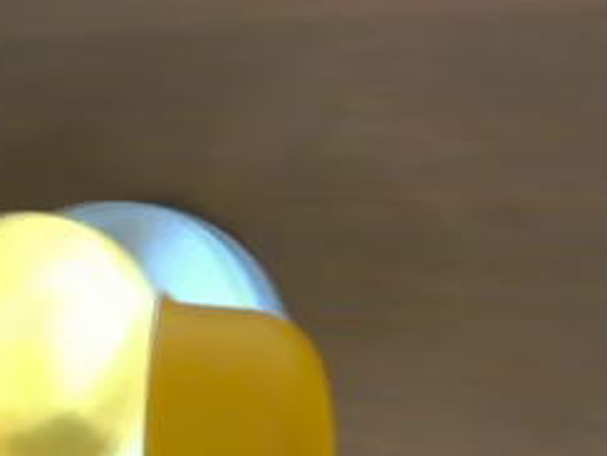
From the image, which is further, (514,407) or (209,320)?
(514,407)

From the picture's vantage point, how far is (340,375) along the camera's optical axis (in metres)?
0.356

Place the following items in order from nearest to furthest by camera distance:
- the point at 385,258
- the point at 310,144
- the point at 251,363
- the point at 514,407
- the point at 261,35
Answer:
the point at 251,363 → the point at 514,407 → the point at 385,258 → the point at 310,144 → the point at 261,35

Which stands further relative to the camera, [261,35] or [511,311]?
[261,35]

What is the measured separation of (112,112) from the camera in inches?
16.76

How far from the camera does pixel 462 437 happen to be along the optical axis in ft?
1.114

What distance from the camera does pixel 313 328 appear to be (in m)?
0.366

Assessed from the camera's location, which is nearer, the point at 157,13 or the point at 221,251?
the point at 221,251

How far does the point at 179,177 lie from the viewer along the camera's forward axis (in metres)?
0.404

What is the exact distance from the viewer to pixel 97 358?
33.4 centimetres

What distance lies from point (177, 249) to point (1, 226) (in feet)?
0.248

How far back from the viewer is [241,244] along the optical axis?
1.266 feet

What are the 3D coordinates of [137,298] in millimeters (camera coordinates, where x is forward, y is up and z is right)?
(307, -27, -64)

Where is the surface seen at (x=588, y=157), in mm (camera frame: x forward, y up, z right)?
(370, 28, 117)

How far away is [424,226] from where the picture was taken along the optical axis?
1.221 feet

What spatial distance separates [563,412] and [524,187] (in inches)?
3.82

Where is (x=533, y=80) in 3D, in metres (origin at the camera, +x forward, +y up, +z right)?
(0.386, 0.064, 0.099)

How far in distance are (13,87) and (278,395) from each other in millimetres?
371

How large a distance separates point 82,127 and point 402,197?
173 millimetres

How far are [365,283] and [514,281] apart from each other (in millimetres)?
61

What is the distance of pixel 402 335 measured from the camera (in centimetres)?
35.8

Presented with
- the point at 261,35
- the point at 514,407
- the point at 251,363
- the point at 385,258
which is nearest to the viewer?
the point at 251,363

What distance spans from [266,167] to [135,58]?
102 millimetres
